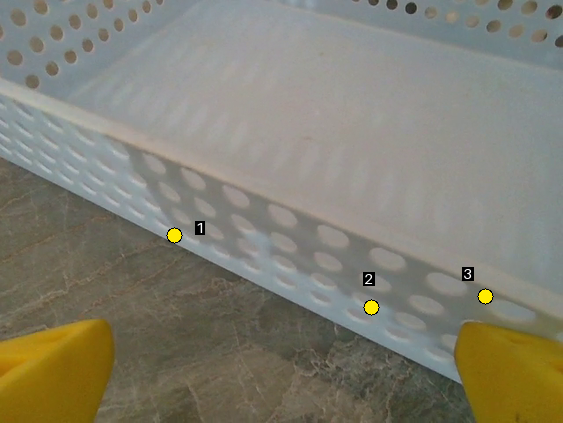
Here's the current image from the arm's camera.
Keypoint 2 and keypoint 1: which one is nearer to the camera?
keypoint 2
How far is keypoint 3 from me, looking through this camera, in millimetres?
about 78 mm
